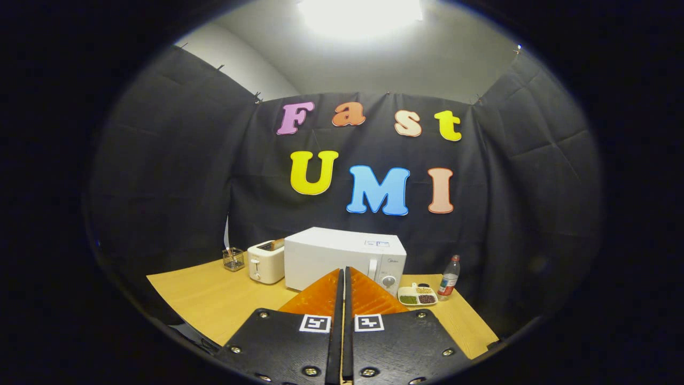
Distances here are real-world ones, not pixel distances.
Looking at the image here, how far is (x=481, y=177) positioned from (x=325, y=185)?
0.967 meters

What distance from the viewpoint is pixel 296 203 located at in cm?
102.3

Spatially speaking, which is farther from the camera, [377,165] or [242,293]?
[377,165]

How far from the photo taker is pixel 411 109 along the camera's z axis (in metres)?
1.012

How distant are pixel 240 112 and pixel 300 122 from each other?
547mm

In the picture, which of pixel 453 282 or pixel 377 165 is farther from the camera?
pixel 377 165

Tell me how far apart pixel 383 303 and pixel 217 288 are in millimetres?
704

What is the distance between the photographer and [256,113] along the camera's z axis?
1.159 metres

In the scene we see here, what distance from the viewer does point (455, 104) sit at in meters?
0.967

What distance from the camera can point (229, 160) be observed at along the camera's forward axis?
1012 millimetres

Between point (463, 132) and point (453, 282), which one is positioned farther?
point (463, 132)

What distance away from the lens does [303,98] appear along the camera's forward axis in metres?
1.147

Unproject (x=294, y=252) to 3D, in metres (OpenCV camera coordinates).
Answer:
(-0.173, 0.199, 0.536)

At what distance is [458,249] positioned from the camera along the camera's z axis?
0.819 meters

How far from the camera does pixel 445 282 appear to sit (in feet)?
1.579

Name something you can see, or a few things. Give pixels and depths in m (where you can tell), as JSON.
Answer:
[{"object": "white microwave", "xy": [342, 254], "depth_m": 0.506}, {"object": "red label", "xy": [449, 277], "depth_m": 0.475}, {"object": "wooden table", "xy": [214, 297]}, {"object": "small wire basket", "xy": [233, 259]}, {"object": "white toaster", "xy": [266, 261], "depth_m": 0.567}]

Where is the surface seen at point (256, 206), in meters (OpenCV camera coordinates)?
(-0.603, 0.055, 1.058)

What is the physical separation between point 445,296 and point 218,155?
4.961 feet
